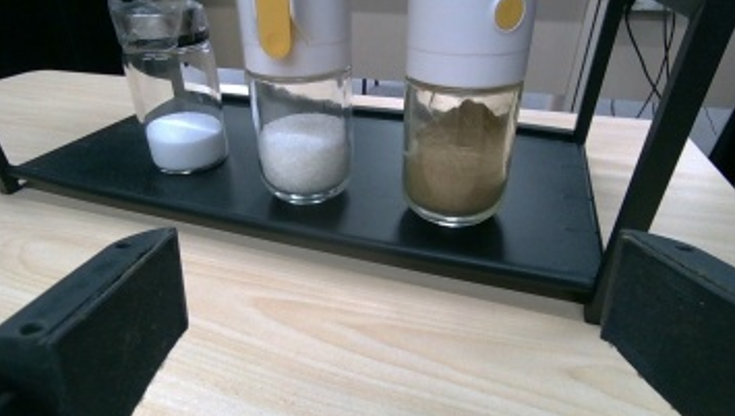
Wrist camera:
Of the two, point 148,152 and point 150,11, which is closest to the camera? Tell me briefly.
I'd say point 150,11.
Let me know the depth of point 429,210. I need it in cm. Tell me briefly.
Maybe 25.0 centimeters.
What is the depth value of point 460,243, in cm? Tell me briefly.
24.7 centimeters from the camera.
